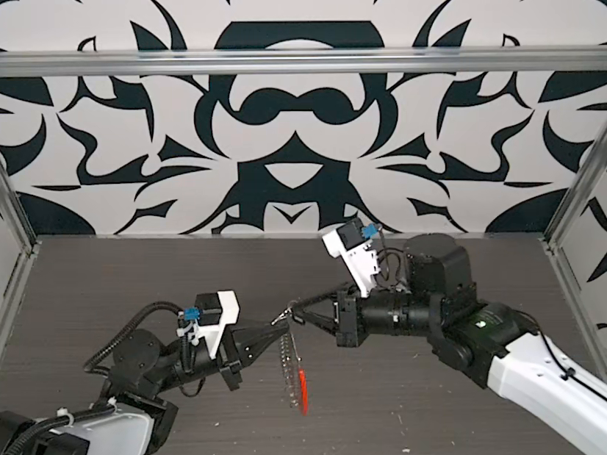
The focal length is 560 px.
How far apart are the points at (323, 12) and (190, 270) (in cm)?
58.7
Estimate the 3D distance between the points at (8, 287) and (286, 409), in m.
0.687
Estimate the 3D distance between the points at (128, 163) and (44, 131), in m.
0.168
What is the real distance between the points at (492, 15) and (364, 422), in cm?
71.2
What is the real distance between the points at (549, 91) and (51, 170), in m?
0.982
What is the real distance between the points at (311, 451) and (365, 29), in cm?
71.5
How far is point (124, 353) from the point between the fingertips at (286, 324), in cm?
21.7
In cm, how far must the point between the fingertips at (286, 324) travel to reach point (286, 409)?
27.7
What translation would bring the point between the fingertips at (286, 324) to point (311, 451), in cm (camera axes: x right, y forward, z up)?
4.8, 17.5, -22.1
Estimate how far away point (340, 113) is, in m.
1.067
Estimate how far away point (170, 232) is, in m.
1.266
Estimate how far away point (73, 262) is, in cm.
124.1
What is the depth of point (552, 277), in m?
1.211
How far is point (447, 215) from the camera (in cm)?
126.0
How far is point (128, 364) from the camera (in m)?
0.652
